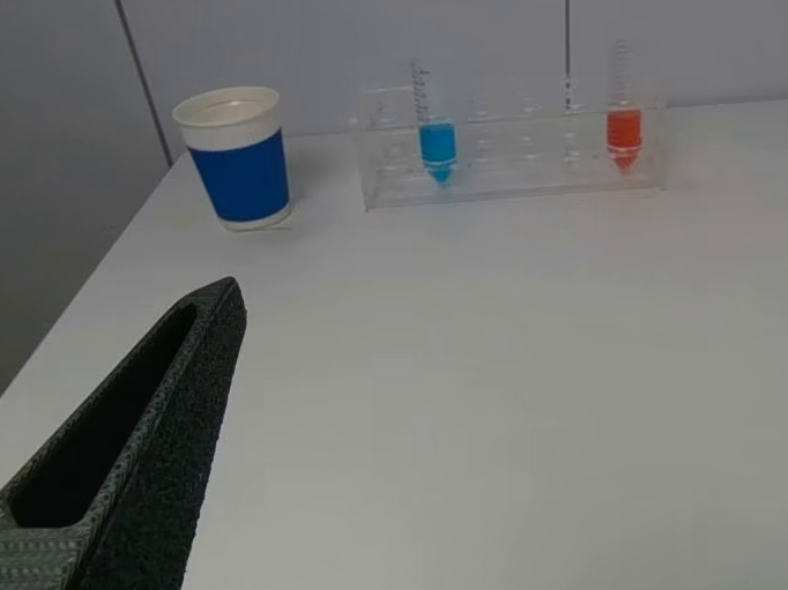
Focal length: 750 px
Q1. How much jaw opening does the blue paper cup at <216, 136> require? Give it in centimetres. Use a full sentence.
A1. A grasp on the blue paper cup at <216, 136> requires a jaw opening of about 7 centimetres.

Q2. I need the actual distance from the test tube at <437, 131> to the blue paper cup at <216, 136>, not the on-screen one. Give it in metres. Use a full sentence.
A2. The test tube at <437, 131> and the blue paper cup at <216, 136> sit about 0.17 metres from each other.

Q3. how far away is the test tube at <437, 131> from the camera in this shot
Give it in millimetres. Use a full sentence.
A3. The camera sees the test tube at <437, 131> at a depth of 589 millimetres.

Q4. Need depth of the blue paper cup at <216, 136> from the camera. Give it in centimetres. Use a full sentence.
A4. The camera is separated from the blue paper cup at <216, 136> by 54 centimetres.

